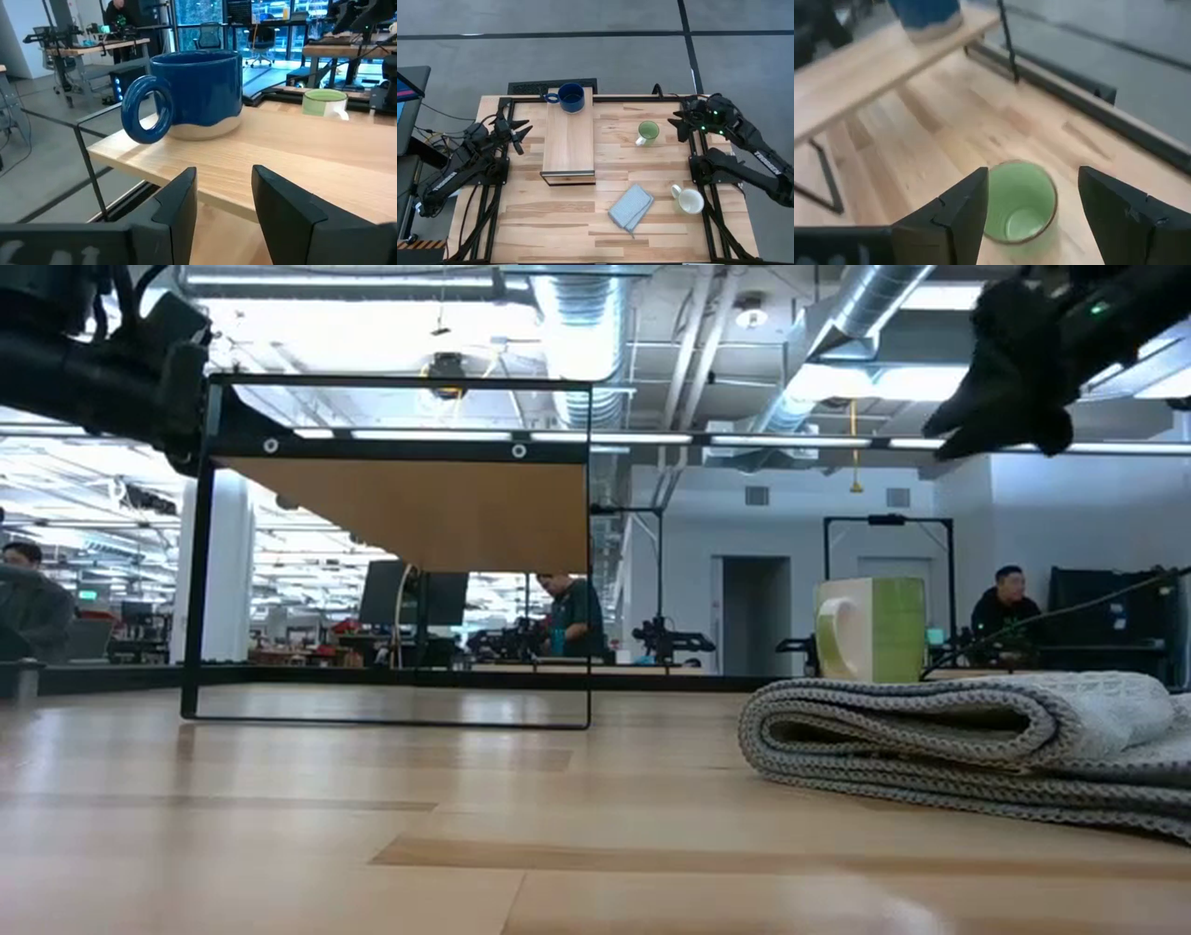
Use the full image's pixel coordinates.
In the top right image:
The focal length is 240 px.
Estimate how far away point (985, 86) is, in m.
0.532
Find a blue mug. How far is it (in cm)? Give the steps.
Pixel: (925, 15)
Endpoints: (899, 21), (963, 21)
Span in pixels = 963 - 899 = 64 px
Physical span ≈ 9.9 cm
Depth = focal length · physical span / span in pixels = 240 · 9.9 / 64 = 37.1 cm
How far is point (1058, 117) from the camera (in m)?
0.436
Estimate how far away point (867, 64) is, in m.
0.386
